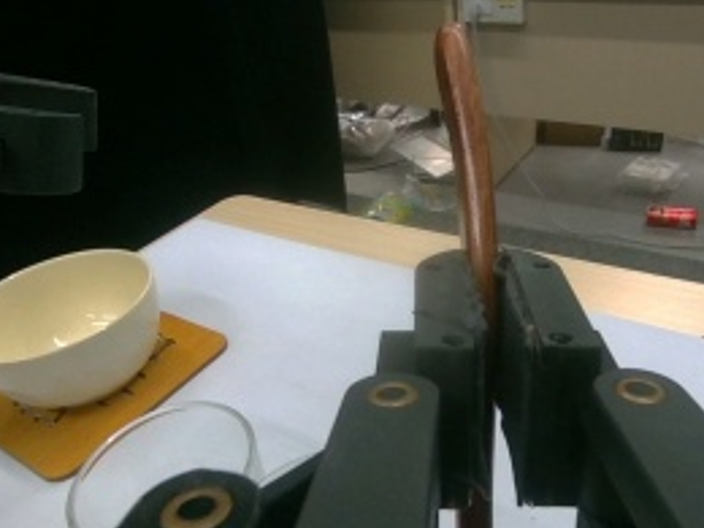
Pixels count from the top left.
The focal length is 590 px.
Which is nearer to us in this shot, the spot at [689, 518] or the spot at [656, 9]? spot at [689, 518]
Need depth of the spot at [112, 410] from the camera. (Unit: cm) A rough figure will do. Number only. 41
Estimate the camera's range to the spot at [502, 131]. (Unit: cm) A rough figure will do. Number only. 199
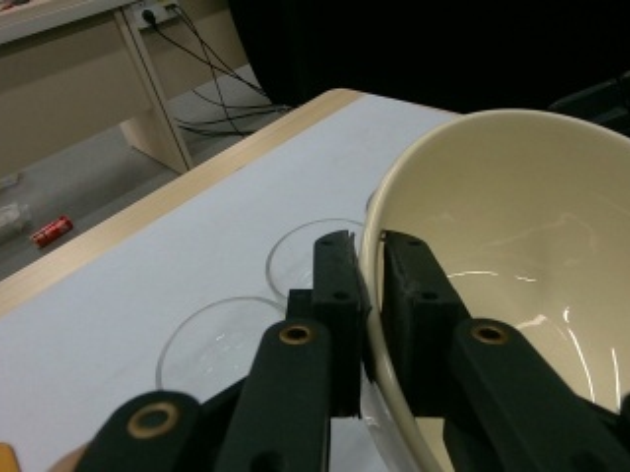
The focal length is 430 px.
Which is nearer to us in this shot, the spot at [154, 339] or the spot at [71, 160]? spot at [154, 339]
Need depth of the spot at [288, 138] from the camera. (Unit: cm) A rough figure will do. Number only. 60
Estimate the camera's range to the spot at [52, 276]. (Unit: cm) A rough figure will do. Number only. 46
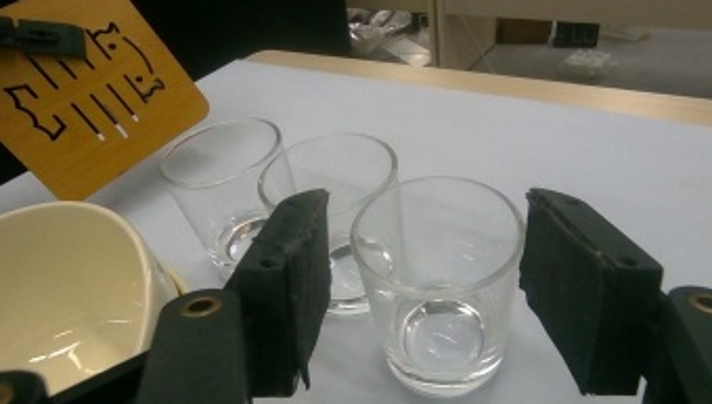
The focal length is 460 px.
Which is nearer to us in this shot, the spot at [120, 53] or the spot at [216, 9]? spot at [120, 53]
Need depth of the spot at [459, 40] from the camera. (Unit: cm) A rough figure will do. Number only. 192
Estimate the camera's range to the spot at [15, 199]. (Unit: cm) A rough figure will do. Number only. 44
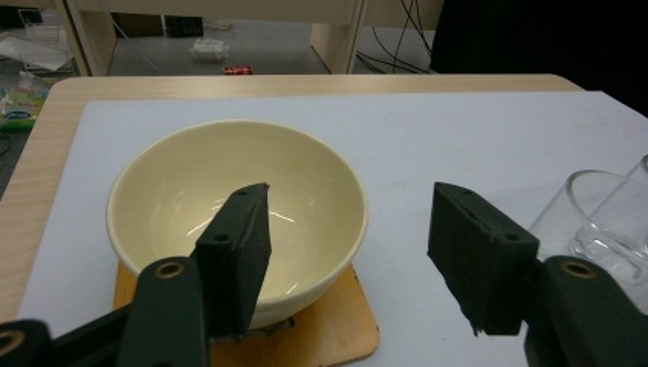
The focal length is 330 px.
Which is nearer to us in this shot, the spot at [619, 109] or the spot at [158, 40]? spot at [619, 109]
Need depth of the spot at [402, 179] from the camera. (Unit: cm) A rough figure will do. Number only. 30
Estimate the camera's range to the spot at [428, 72]. (Unit: cm) A rough figure will do. Number only. 218
